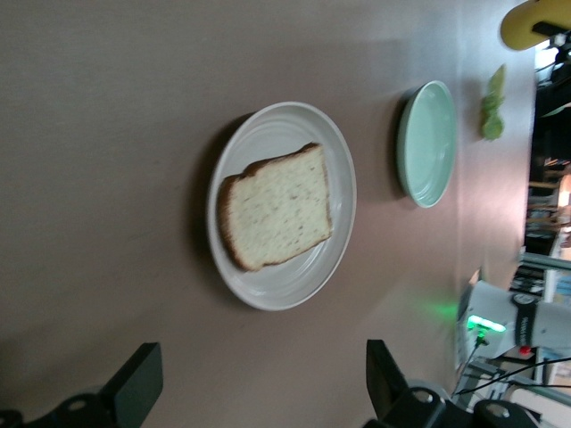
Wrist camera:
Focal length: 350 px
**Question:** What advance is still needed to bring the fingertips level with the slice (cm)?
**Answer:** about 16.6 cm

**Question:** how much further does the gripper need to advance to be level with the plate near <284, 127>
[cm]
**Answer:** about 18.2 cm

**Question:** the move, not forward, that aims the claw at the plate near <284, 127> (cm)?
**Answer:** 0.6 cm to the right; 13.4 cm up

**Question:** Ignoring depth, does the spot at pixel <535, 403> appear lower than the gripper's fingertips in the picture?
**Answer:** yes

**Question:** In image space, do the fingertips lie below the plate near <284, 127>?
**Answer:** yes

